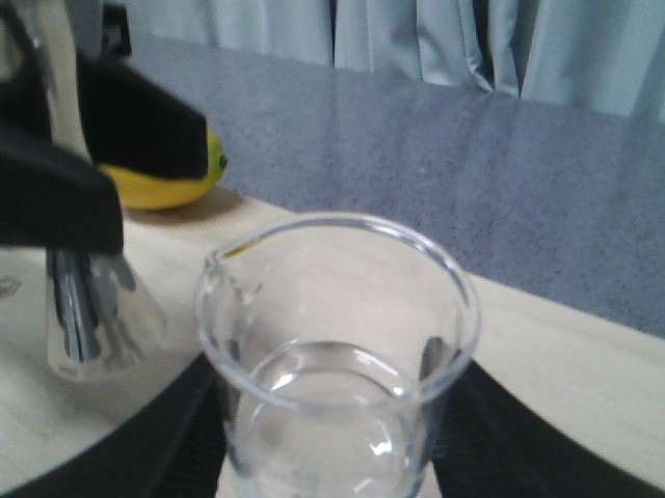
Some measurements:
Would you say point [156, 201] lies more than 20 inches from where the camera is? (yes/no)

No.

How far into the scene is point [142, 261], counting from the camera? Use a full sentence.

From the lens, point [142, 261] is about 0.28 meters away.

